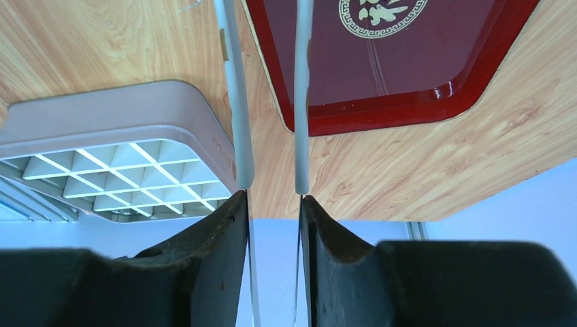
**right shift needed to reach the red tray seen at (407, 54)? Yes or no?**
Yes

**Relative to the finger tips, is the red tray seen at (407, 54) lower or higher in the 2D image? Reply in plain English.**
The red tray seen at (407, 54) is higher in the 2D image.

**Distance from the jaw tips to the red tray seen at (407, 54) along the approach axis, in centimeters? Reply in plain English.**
Roughly 12.2cm ahead of the tips.

